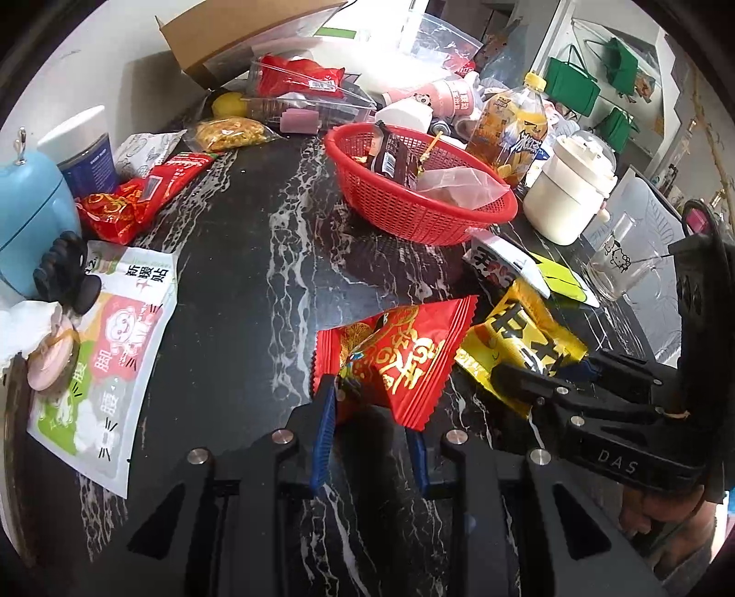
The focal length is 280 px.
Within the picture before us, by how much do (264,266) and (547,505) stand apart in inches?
7.55

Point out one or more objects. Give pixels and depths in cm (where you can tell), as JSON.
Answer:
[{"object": "clear plastic bag", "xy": [459, 184]}, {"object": "red snack packet", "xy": [404, 354], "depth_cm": 9.3}, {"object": "blue jar", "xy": [87, 152]}, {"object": "dark brown packet", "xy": [390, 159], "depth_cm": 21.1}, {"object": "red basket", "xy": [413, 216], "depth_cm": 18.7}, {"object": "black marble counter", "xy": [257, 285], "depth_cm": 17.0}]

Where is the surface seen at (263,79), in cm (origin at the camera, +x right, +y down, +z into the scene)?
(-14.3, -32.2, 27.3)

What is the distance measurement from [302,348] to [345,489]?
0.078 m

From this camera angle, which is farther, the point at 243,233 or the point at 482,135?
the point at 482,135

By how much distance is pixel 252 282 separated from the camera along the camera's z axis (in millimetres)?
170

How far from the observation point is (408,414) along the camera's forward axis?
8.2 centimetres

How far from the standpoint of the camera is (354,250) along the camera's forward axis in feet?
0.688

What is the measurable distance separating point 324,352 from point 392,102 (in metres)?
0.506

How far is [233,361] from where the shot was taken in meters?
0.137

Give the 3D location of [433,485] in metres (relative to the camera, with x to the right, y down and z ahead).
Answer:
(0.018, 0.048, 0.065)

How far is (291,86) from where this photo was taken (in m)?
0.304

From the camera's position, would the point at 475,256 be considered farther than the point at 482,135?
No

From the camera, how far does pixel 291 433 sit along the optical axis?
80mm

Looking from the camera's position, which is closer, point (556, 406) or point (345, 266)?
point (556, 406)

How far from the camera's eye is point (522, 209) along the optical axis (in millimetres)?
362

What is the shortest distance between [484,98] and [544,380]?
28.93 inches

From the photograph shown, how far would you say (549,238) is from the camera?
0.316m
